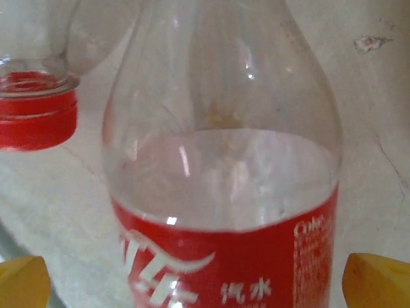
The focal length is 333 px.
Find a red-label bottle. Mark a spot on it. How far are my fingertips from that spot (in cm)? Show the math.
Where the fingertips would meet: at (194, 273), depth: about 9.3 cm
Red-label bottle: at (227, 223), depth: about 6.6 cm
Ahead = object depth - fingertip depth = 6.6 - 9.3 = -2.7 cm
Right of the fingertips: about 0.6 cm
Down from the fingertips: about -2.0 cm
Distance = sqrt(ahead^2 + right^2 + down^2) = sqrt((-2.7)^2 + 0.6^2 + (-2.0)^2) = 3.4 cm
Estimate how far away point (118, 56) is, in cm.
11.5
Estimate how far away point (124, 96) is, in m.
0.120
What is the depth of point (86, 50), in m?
0.116
